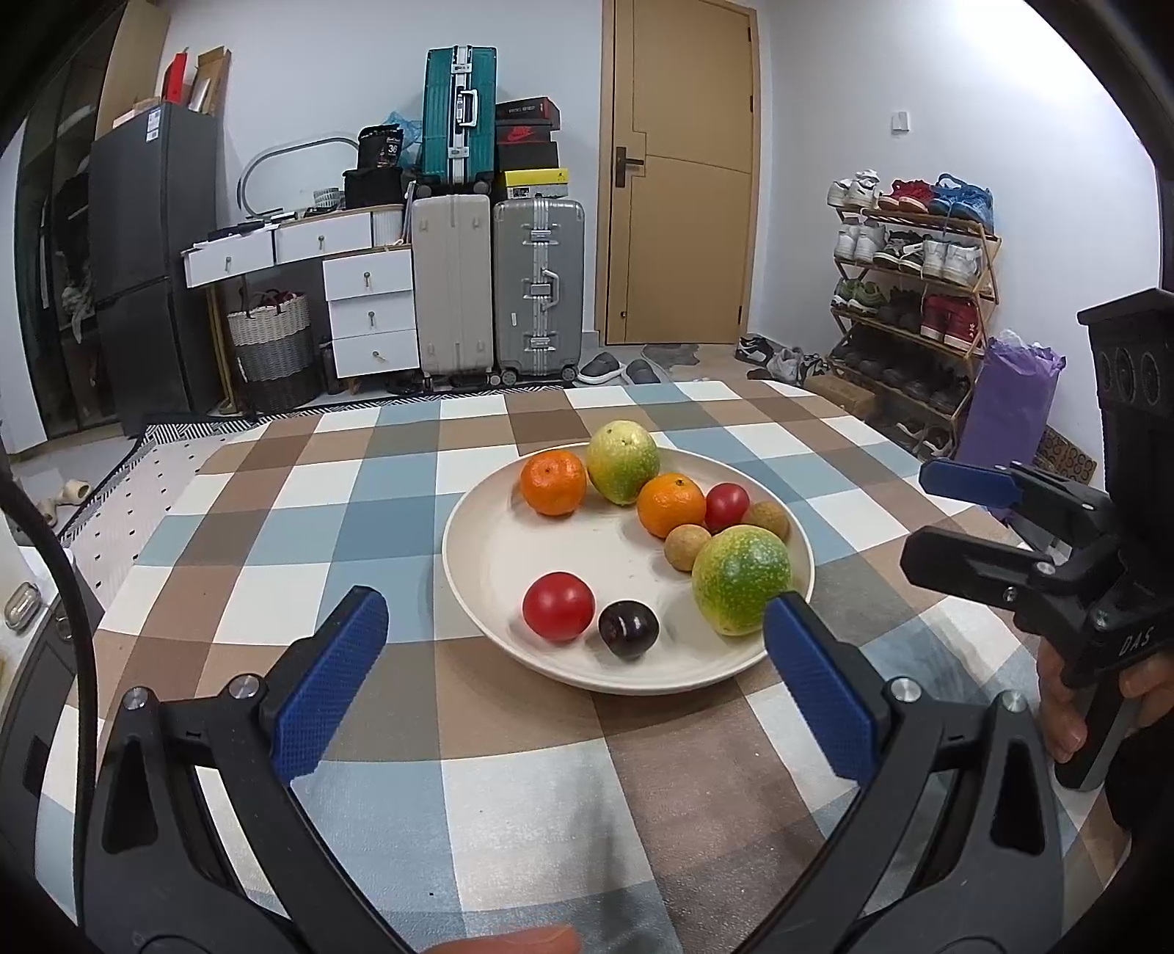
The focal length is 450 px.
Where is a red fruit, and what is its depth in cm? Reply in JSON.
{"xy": [556, 604], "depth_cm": 18.7}
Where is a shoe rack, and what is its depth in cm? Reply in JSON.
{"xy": [923, 409], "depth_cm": 119.7}
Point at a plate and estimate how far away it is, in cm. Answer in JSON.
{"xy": [495, 548], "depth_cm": 25.2}
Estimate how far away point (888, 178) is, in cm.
126.8
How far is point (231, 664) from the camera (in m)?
0.161
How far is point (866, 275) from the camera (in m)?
1.458
